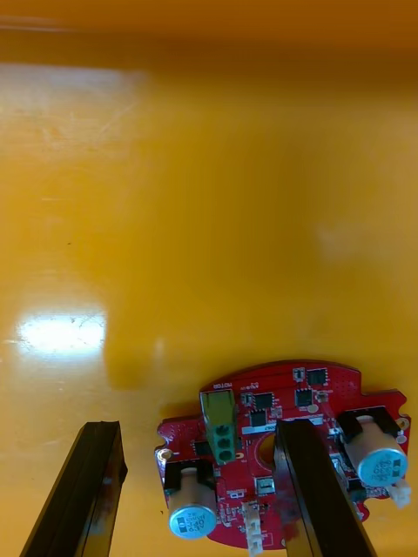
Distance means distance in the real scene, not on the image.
Straight-line distance, the spot at x=59, y=497 to the spot at x=326, y=371: 8 cm.
Straight-line distance, the spot at x=50, y=295 to the round red circuit board at x=288, y=400: 8 cm.
Straight-line distance, the spot at x=130, y=458 to the spot at x=298, y=451: 7 cm.
Straight-line distance, the spot at x=192, y=253 to the spot at x=68, y=166: 4 cm.
The spot at x=298, y=451 is at a depth of 9 cm.
The depth at the round red circuit board at x=288, y=400 is 12 cm.
